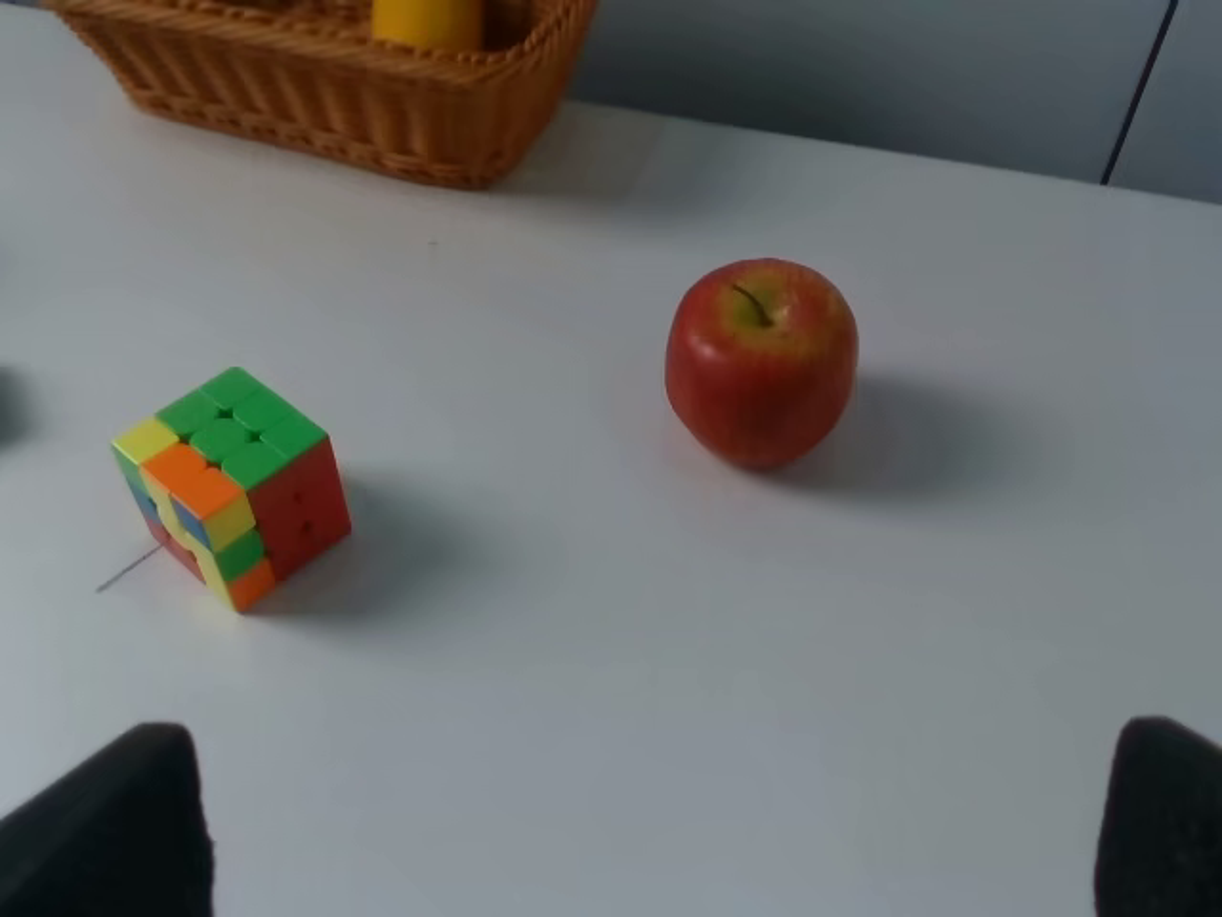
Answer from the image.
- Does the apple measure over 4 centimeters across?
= yes
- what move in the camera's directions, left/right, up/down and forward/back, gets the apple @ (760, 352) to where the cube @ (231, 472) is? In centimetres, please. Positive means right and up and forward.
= (-19.0, -4.6, -3.7)
